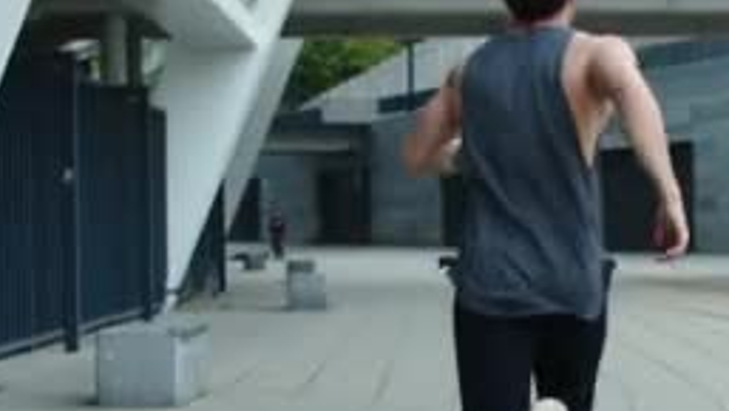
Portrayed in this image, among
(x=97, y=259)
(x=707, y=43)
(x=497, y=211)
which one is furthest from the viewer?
(x=707, y=43)

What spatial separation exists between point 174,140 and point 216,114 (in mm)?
660

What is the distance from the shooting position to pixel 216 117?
21755 mm

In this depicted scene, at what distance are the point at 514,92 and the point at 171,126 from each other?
57.5 feet

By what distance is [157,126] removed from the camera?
20653mm

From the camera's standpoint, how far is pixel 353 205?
7264 centimetres

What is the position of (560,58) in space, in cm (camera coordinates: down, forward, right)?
(-42, 455, 55)

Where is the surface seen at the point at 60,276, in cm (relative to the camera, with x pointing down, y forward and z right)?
(69, 1572, -292)

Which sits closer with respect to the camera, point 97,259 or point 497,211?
point 497,211

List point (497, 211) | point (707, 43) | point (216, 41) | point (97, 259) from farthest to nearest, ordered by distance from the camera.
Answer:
point (707, 43)
point (216, 41)
point (97, 259)
point (497, 211)

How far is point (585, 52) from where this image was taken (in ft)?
14.9

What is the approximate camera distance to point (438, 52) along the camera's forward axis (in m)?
61.2

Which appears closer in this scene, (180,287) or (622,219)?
(180,287)

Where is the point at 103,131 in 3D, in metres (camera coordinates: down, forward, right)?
(-0.80, 17.86, -2.84)

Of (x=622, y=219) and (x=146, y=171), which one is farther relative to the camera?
(x=622, y=219)

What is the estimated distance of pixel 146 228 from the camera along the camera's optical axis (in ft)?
63.0

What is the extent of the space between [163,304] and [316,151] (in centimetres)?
4713

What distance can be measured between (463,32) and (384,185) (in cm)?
3877

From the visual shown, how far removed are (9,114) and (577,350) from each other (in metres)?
10.3

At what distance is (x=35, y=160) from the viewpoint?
14712 mm

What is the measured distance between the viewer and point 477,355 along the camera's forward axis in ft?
14.8

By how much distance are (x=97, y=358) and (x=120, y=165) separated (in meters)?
7.77

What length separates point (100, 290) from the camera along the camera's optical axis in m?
17.5
